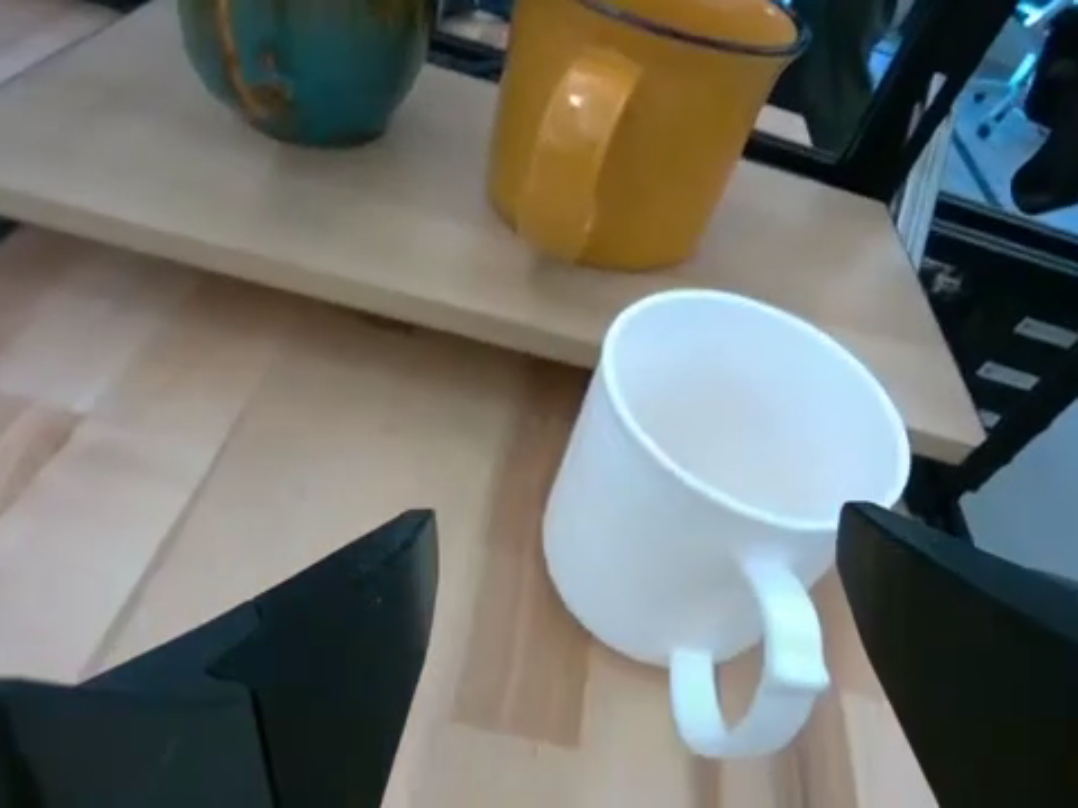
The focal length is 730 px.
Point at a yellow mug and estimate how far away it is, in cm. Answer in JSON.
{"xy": [638, 81], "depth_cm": 23.4}
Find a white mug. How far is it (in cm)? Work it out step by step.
Position in the image: (737, 434)
Edge pixels: (657, 662), (792, 315)
Span in pixels = √((792 - 657)² + (662 - 315)²) = 372 px
True span ≈ 11.2 cm
Depth = focal length × true span / span in pixels = 730 × 11.2 / 372 = 22.0 cm
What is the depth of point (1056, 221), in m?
0.55
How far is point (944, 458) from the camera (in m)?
0.29
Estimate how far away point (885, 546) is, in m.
0.09
